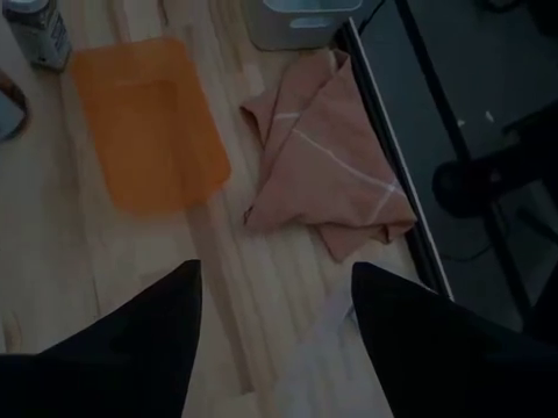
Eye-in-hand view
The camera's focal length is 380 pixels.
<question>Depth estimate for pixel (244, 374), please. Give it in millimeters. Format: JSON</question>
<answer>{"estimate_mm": 410}</answer>
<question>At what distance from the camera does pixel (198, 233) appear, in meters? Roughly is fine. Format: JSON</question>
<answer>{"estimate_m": 0.43}</answer>
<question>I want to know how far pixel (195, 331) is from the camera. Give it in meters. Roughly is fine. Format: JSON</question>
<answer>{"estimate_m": 0.10}</answer>
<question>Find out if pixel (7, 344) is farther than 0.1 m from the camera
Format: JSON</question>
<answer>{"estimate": true}</answer>
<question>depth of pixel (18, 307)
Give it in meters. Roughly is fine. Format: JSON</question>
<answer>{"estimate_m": 0.36}</answer>
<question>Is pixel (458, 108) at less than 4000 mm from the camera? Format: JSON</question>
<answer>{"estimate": true}</answer>
